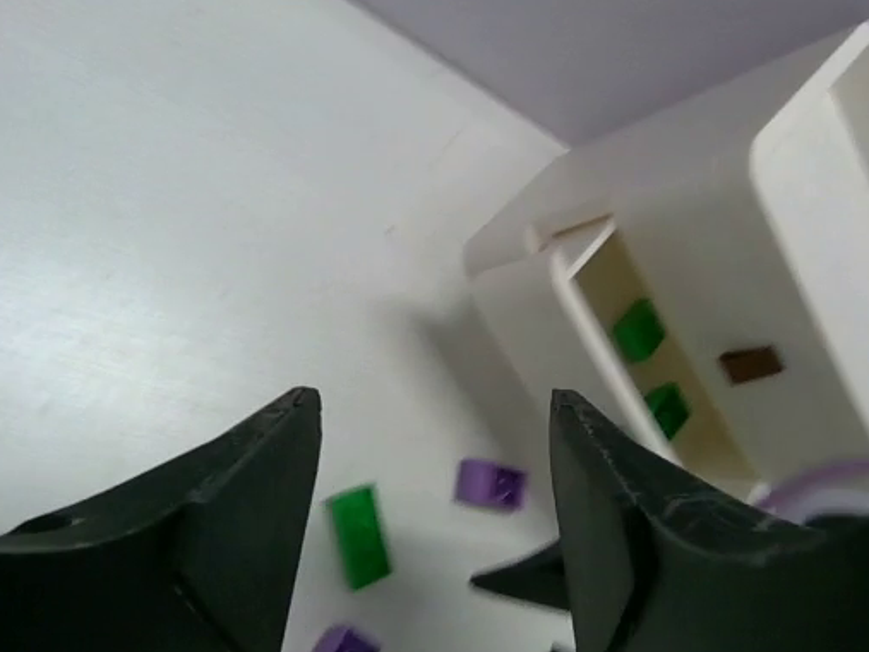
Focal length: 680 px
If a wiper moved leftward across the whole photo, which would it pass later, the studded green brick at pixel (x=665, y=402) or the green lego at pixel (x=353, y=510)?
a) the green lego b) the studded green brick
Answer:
a)
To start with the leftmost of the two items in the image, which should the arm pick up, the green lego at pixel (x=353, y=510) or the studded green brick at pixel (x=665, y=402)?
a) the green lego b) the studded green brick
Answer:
a)
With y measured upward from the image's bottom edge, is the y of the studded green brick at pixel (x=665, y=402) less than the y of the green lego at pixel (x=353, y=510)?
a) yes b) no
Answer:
b)
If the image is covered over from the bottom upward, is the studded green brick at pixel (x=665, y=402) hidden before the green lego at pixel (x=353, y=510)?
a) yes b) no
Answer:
b)
